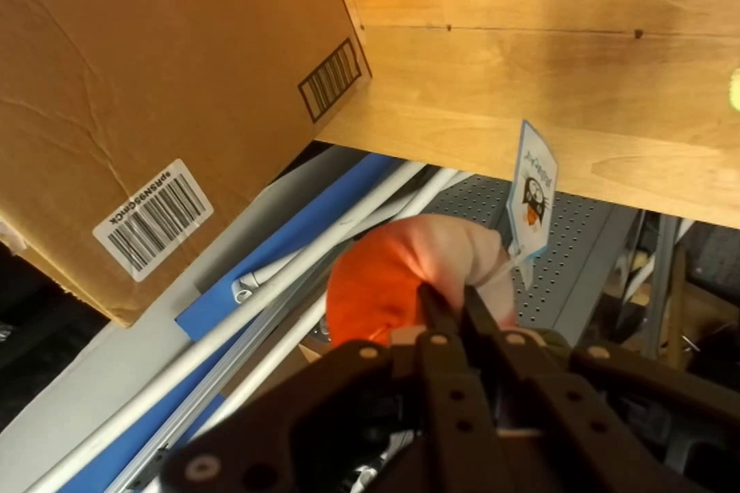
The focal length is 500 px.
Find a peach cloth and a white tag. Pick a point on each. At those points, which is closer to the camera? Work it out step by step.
Peach cloth: pixel (432, 248), depth: about 16.3 cm
White tag: pixel (155, 220), depth: about 34.1 cm
Comparison: 16.3 < 34.1
Closer: peach cloth
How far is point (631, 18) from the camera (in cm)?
31.1
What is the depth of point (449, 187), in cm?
128.9
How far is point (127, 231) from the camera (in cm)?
32.8
